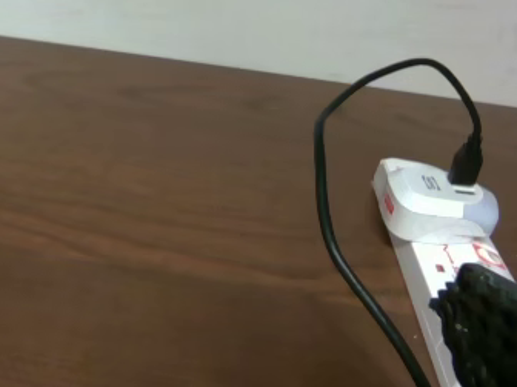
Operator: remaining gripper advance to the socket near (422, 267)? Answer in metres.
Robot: approximately 0.181 m
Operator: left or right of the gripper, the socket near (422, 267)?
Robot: right
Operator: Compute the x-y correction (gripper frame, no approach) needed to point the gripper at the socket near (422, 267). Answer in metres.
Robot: right: 0.149 m and down: 0.136 m
